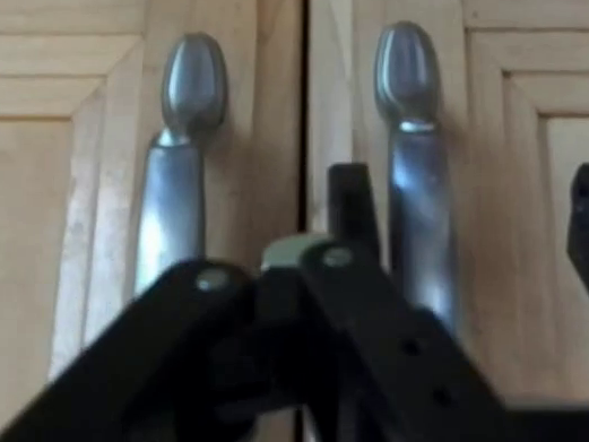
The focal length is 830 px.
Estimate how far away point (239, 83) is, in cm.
20.4
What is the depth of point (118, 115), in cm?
20.7
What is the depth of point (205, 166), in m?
0.179
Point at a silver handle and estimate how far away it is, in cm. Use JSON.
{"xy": [407, 67], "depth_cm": 20.0}
